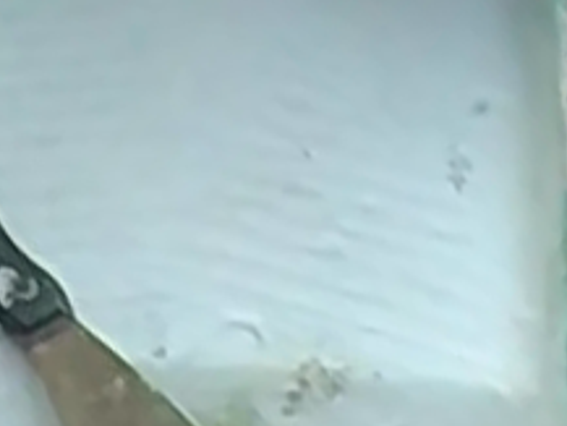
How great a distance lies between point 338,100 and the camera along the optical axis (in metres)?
0.67

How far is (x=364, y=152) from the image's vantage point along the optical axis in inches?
25.89

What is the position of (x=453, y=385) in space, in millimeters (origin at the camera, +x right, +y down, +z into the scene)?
(57, 59, 599)

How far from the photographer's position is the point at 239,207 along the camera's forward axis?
2.087 ft

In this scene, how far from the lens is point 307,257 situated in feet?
2.06

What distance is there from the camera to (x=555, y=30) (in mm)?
640

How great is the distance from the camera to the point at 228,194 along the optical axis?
2.096 feet

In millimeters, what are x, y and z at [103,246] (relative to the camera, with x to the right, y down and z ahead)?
(-65, 12, 615)

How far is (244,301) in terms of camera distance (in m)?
0.61

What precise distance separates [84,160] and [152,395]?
3.99 inches

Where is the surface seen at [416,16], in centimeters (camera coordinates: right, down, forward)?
(5.2, -7.7, 69.3)

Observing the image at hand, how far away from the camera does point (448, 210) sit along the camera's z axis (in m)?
0.64

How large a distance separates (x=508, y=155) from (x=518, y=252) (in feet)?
0.15

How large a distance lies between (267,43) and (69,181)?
0.11m

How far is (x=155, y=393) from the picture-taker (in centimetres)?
58.6

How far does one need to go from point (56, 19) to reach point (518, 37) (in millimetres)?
178
